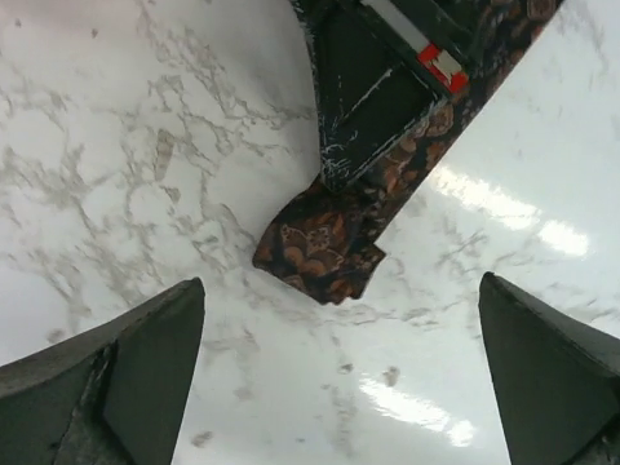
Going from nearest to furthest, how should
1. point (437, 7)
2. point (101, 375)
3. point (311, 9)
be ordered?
1. point (101, 375)
2. point (437, 7)
3. point (311, 9)

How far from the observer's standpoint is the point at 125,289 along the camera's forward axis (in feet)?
0.870

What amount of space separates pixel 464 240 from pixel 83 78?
217 mm

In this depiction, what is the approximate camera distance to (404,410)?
0.271 metres

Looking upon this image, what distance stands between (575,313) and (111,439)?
0.260 meters

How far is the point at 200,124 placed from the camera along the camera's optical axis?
0.268 metres

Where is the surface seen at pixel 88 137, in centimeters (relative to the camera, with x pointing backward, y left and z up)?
(-26.5, 11.2, 4.8)

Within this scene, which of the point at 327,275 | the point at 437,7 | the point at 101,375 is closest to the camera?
the point at 101,375

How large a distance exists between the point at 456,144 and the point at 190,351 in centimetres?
19.3

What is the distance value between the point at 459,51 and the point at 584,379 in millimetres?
135

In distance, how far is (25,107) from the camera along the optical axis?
0.866ft

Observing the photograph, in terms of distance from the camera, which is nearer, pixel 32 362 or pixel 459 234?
pixel 32 362

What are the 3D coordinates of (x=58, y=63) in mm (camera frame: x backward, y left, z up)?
(-265, 128, 86)

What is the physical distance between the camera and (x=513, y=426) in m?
0.119

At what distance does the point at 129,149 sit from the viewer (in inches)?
10.47

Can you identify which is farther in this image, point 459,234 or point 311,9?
point 459,234

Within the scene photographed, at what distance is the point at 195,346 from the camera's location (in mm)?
145

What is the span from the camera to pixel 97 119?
265 millimetres

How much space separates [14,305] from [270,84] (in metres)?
0.171

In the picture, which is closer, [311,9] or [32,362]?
[32,362]

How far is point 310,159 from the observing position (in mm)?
270

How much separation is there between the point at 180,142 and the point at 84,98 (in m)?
0.053

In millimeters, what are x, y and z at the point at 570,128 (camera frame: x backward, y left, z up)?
(-277, -148, 59)
